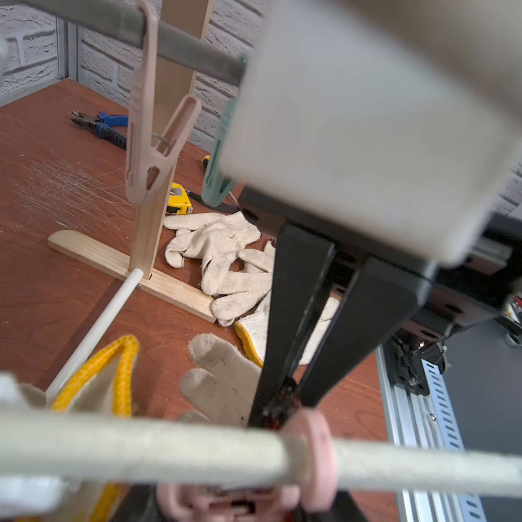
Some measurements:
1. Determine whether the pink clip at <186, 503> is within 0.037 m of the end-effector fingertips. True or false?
true
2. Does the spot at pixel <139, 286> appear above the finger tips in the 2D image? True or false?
true
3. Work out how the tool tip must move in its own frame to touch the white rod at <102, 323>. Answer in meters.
left 0.146 m; down 0.101 m; forward 0.192 m
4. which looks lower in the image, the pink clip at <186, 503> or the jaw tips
the pink clip at <186, 503>
